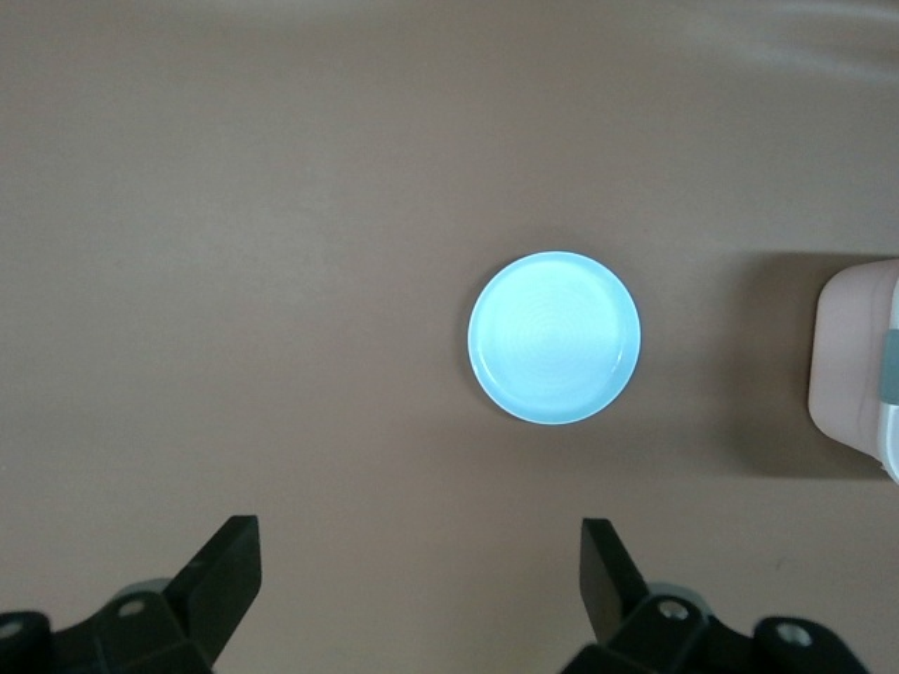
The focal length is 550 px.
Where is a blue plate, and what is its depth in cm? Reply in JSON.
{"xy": [554, 329], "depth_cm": 59.5}
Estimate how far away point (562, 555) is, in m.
0.624
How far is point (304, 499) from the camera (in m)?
0.605
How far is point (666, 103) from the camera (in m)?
0.585
